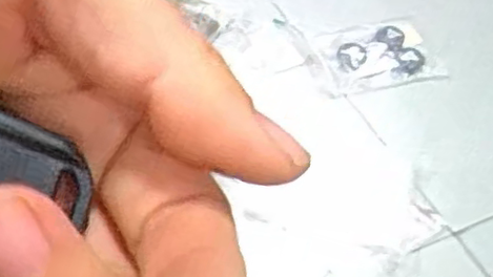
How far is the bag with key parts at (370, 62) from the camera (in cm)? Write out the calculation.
Endpoints: (311, 70), (427, 48)
Real size ~ 12.9 cm
Apparent size = sqrt((427 - 311)**2 + (70 - 48)**2) = 118 px
Focal length ~ 680 px
Distance = focal length * real size / apparent size = 680 * 12.9 / 118 = 74.3 cm
